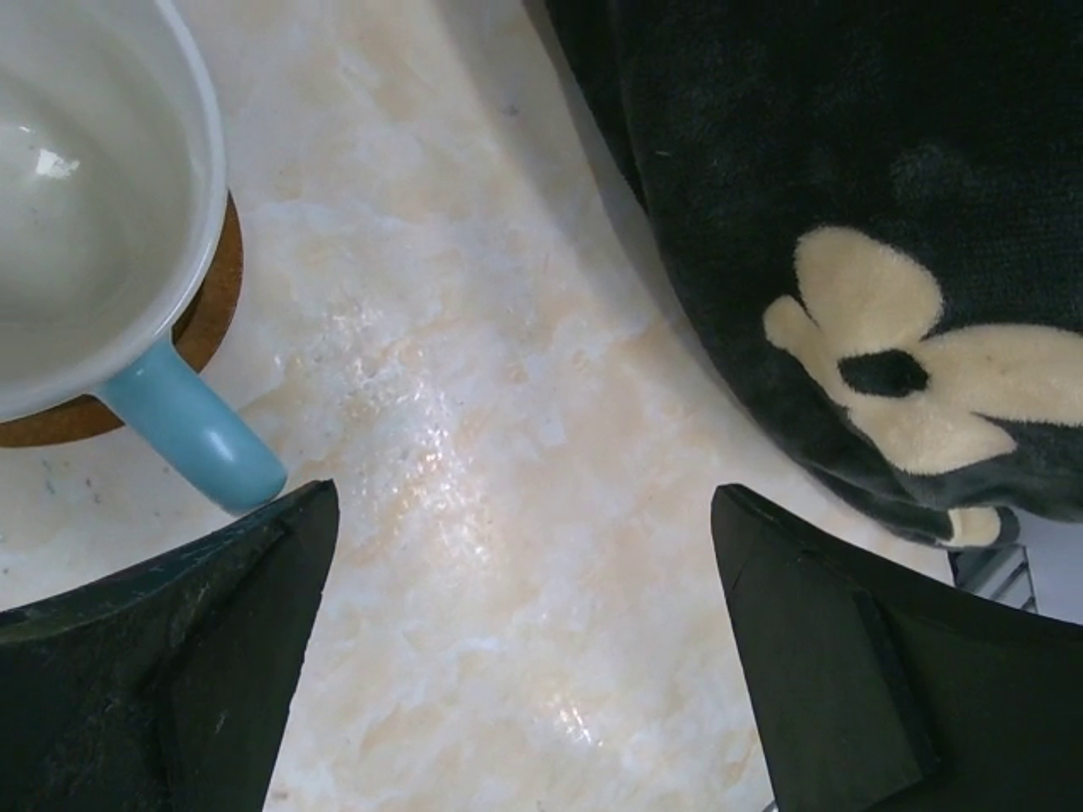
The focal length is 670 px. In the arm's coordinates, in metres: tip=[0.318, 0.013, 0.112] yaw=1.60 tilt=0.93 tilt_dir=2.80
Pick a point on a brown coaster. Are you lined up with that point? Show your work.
Brown coaster: pixel (80, 418)
Where the gripper would land, going straight down: (407, 459)
Error right in the image ≈ -0.097 m
Error up in the image ≈ 0.017 m
Image right, in the arm's axes = (cos(yaw), sin(yaw)) = (cos(1.60), sin(1.60)) = (-0.029, 1.000)
Image up, in the arm's axes = (-sin(yaw), cos(yaw)) = (-1.000, -0.029)
Move = error right × image right + error up × image up = -0.097 × (-0.029, 1.000) + 0.017 × (-1.000, -0.029) = (-0.014, -0.097) m
New position = tip + move = (0.318, 0.013) + (-0.014, -0.097) = (0.304, -0.084) m
Distance to move = √((-0.014)² + (-0.097)²) = 0.098 m
Lined up (within 0.02 m)? 0.098 ≥ 0.02, so no
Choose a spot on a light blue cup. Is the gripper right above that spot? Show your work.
Light blue cup: pixel (110, 127)
Where the gripper would land, going straight down: (407, 459)
Error right in the image ≈ -0.086 m
Error up in the image ≈ 0.093 m
Image right, in the arm's axes = (cos(yaw), sin(yaw)) = (cos(1.60), sin(1.60)) = (-0.029, 1.000)
Image up, in the arm's axes = (-sin(yaw), cos(yaw)) = (-1.000, -0.029)
Move = error right × image right + error up × image up = -0.086 × (-0.029, 1.000) + 0.093 × (-1.000, -0.029) = (-0.091, -0.089) m
New position = tip + move = (0.318, 0.013) + (-0.091, -0.089) = (0.227, -0.076) m
Distance to move = √((-0.091)² + (-0.089)²) = 0.127 m
Lined up (within 0.02 m)? 0.127 ≥ 0.02, so no
